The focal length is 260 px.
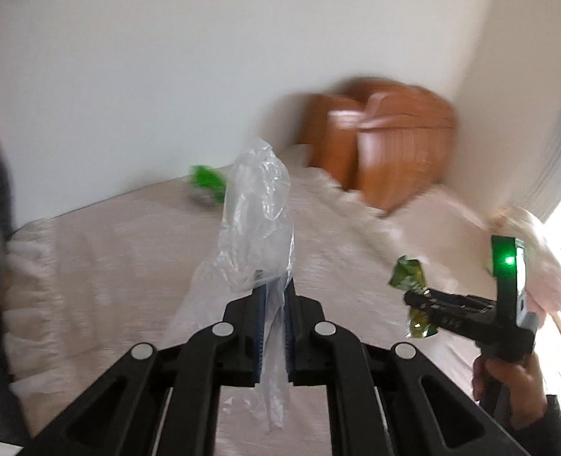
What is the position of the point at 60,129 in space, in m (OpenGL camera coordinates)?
(-0.372, 0.165, -0.289)

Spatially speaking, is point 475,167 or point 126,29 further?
point 475,167

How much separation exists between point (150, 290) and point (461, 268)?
50.55 inches

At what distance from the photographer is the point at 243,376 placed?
65 millimetres

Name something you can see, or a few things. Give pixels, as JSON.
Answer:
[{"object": "crumpled clear plastic bag", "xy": [254, 215]}]

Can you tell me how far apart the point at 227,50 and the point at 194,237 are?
0.358m

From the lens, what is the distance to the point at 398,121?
771mm

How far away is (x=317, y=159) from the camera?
2.080 feet

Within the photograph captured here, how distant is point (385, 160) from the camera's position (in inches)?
31.20

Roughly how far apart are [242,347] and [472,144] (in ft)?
6.519

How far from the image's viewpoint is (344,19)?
478mm

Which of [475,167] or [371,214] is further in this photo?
[475,167]

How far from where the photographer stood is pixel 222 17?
1.115ft

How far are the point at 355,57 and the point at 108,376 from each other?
2.615ft

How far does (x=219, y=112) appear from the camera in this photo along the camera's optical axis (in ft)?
1.599

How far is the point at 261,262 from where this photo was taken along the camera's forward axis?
0.431 feet

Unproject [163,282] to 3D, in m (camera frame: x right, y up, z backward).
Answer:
(-0.170, -0.081, -0.342)

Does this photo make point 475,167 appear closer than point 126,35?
No
